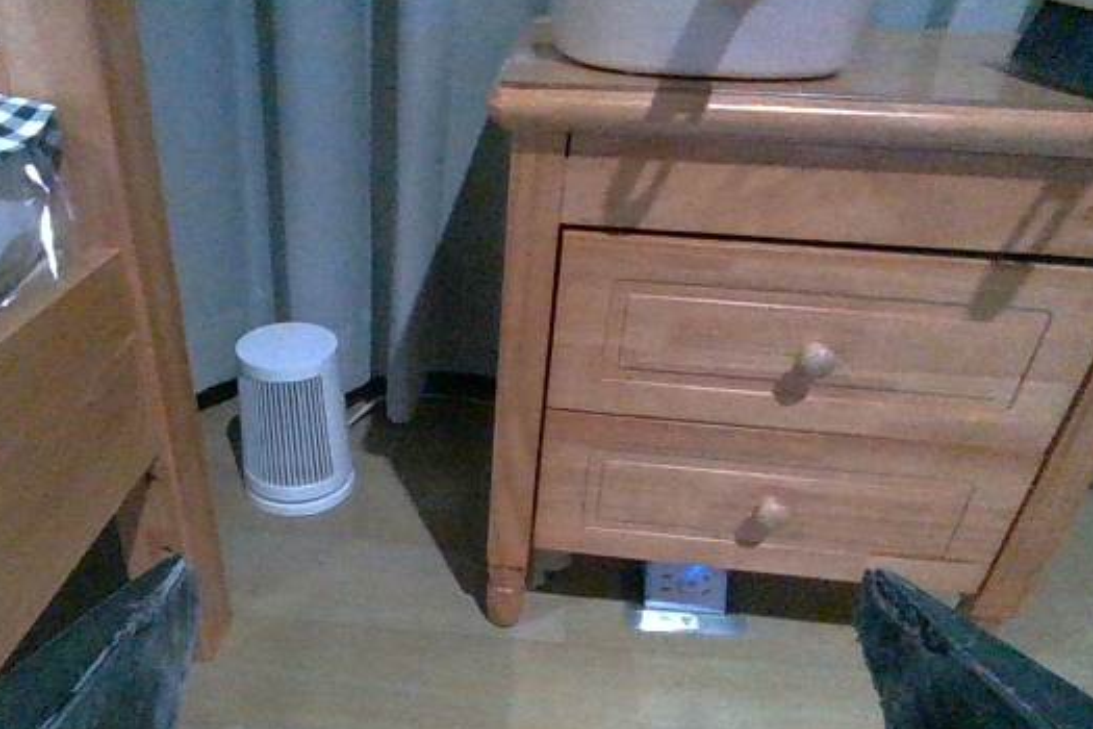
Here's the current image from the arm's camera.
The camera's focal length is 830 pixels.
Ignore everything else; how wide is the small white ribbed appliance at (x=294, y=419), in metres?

0.117 m

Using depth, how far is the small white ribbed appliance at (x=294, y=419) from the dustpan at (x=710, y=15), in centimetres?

57.8 cm

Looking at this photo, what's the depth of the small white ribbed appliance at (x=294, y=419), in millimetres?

916 mm

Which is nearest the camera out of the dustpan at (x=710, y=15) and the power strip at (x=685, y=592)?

The dustpan

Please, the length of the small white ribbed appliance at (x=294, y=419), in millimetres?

221 mm

